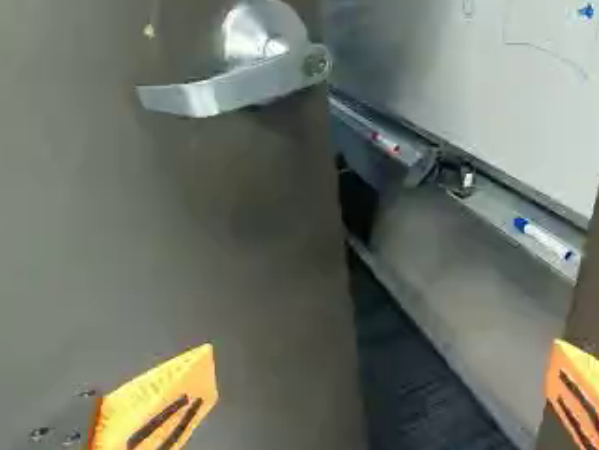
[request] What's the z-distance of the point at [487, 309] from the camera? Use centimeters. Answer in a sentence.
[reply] The z-distance from the camera to the point at [487, 309] is 107.5cm.
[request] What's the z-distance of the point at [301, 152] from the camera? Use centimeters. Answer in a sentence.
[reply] The z-distance from the camera to the point at [301, 152] is 49.3cm.
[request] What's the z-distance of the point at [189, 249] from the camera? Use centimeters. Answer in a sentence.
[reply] The z-distance from the camera to the point at [189, 249] is 44.9cm.
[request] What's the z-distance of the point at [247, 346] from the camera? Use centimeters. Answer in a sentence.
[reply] The z-distance from the camera to the point at [247, 346] is 53.7cm.
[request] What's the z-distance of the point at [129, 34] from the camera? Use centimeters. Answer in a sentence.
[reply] The z-distance from the camera to the point at [129, 34] is 36.5cm.
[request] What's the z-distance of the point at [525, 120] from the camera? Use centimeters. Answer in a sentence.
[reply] The z-distance from the camera to the point at [525, 120] is 68.3cm.
